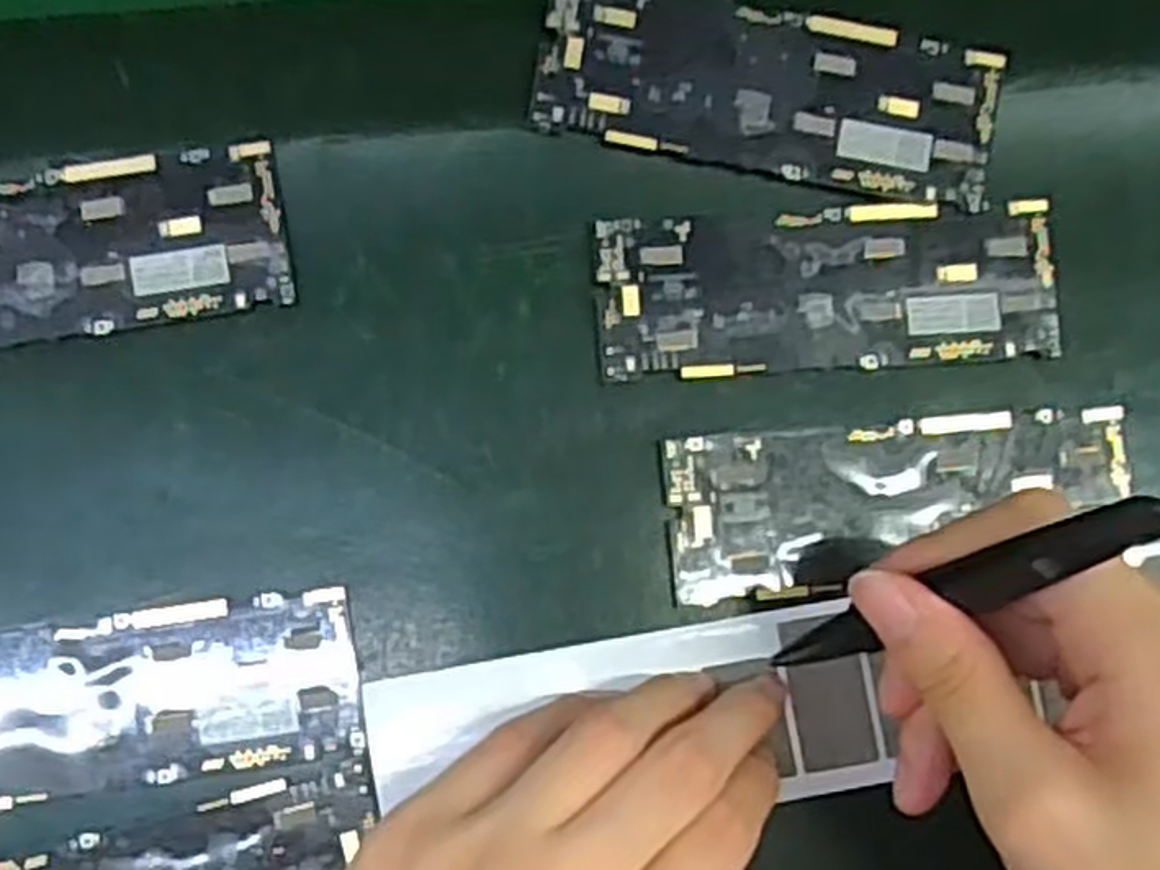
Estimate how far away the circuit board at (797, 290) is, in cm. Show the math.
Edge pixels: (594, 307), (1057, 275)
Physical size ~ 12.5 cm
Size in the image = sqrt((1057 - 594)**2 + (307 - 275)**2) = 464 px
Focal length ~ 1130 px
Distance = focal length * physical size / size in the image = 1130 * 12.5 / 464 = 30.4 cm
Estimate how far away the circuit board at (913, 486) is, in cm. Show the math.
Edge pixels: (664, 523), (1131, 478)
Physical size ~ 12.6 cm
Size in the image = sqrt((1131 - 664)**2 + (523 - 478)**2) = 469 px
Distance = focal length * physical size / size in the image = 1130 * 12.6 / 469 = 30.4 cm
